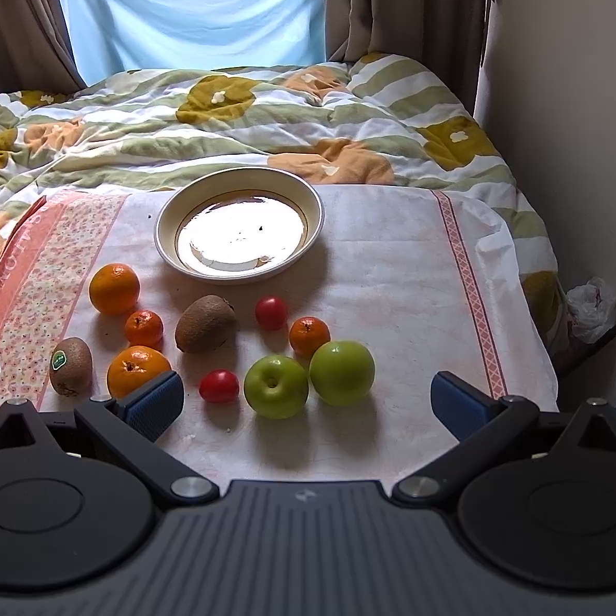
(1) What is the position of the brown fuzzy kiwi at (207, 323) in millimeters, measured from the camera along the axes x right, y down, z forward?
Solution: (-86, 35, 341)
